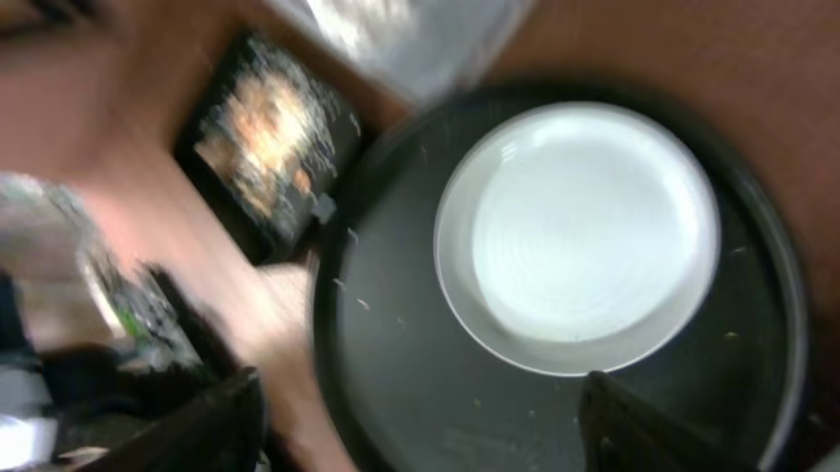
wrist-cam end effector alignment to the shallow black tray at (439, 408): Right by 0.017 m / down by 0.196 m
the pale round plate at (579, 231) sideways correction: Right by 0.114 m
depth of the shallow black tray at (439, 408): 0.339 m
jaw tips to the pale round plate at (579, 231) forward along the tool axis: 0.204 m
